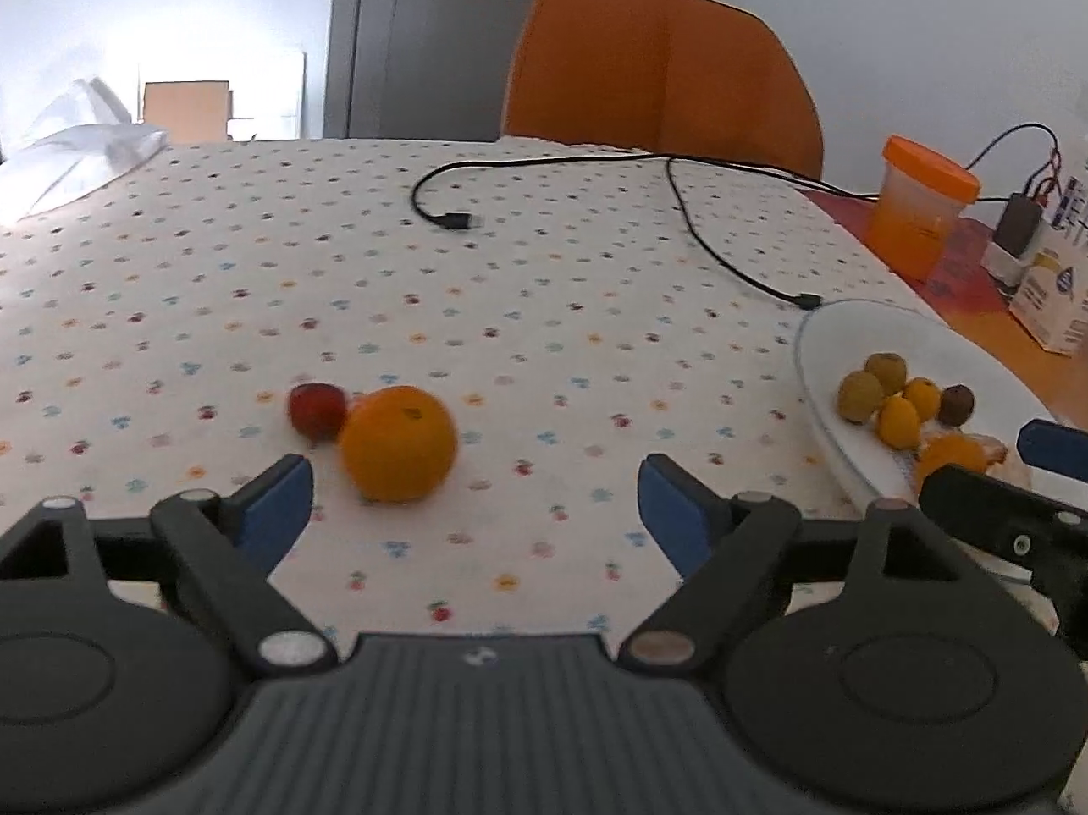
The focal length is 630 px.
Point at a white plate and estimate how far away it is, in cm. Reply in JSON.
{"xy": [846, 332], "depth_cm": 31.3}
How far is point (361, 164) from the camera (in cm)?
47.0
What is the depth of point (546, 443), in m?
0.258
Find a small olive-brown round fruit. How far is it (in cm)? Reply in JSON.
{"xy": [859, 393], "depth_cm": 27.8}
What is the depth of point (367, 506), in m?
0.219
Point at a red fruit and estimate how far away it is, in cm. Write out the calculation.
Position in the image: (318, 408)
Opposite edges: (317, 383), (317, 441)
Apparent span = 441 - 383 = 58 px
Real span ~ 2.3 cm
Distance = focal length * real span / apparent span = 630 * 2.3 / 58 = 25.0 cm
